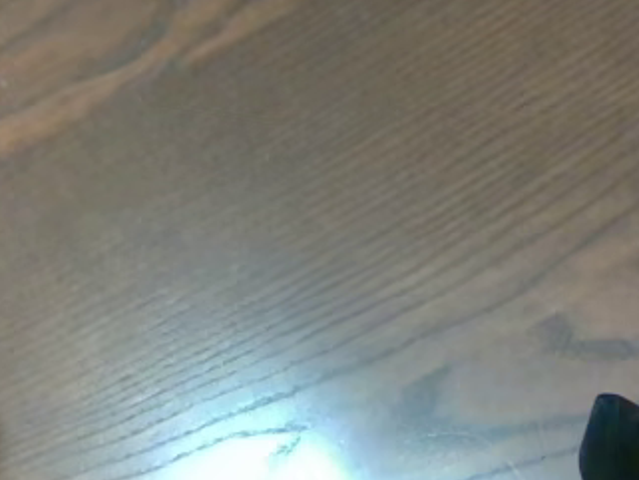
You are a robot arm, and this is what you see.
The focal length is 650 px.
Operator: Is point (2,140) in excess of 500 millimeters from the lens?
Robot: No
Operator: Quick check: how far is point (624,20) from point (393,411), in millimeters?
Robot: ~207 millimeters
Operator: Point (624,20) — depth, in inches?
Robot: Point (624,20) sits about 11.7 inches away.
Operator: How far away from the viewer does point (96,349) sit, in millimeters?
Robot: Around 308 millimeters.
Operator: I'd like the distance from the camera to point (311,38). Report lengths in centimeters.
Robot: 29.5 centimeters, roughly.
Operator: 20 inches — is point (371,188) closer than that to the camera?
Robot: Yes
